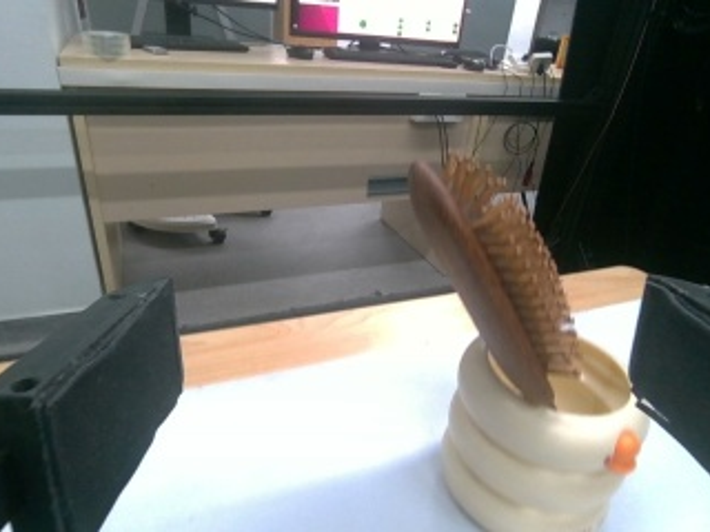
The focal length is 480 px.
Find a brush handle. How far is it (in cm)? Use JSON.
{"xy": [475, 278], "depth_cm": 19.1}
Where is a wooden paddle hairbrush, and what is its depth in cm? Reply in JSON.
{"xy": [482, 233], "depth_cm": 18.7}
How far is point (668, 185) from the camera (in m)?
1.416
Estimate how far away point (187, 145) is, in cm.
127.6
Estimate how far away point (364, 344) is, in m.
0.454
